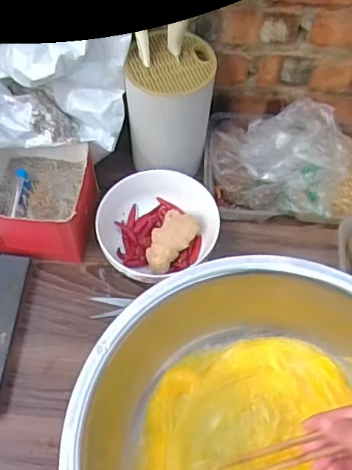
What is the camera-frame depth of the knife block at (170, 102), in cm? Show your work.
Edges: (165, 29), (150, 169)
True span across the view ≈ 18.3 cm
Span in pixels = √((165 − 150)² + (169 − 29)²) = 141 px
Focal length ≈ 510 px
Depth = focal length × true span ÷ span in pixels = 510 × 18.3 ÷ 141 = 66.2 cm
